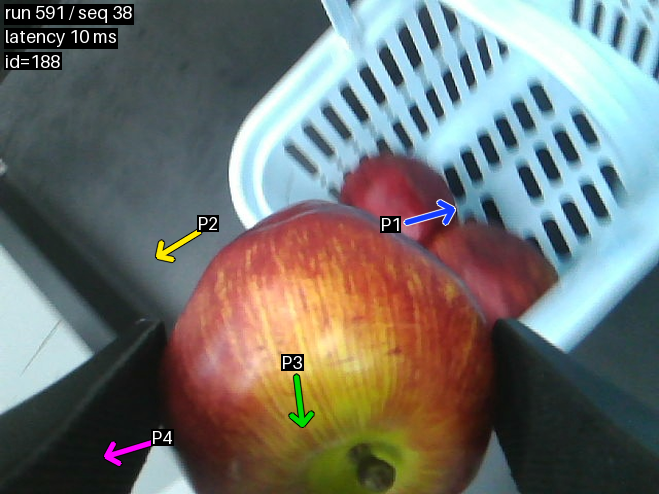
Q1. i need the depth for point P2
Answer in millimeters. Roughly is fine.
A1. 479 mm

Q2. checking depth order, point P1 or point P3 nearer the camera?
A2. point P3

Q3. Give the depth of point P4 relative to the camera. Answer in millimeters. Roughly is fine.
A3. 88 mm

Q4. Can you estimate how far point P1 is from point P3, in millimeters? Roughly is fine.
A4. 255 mm

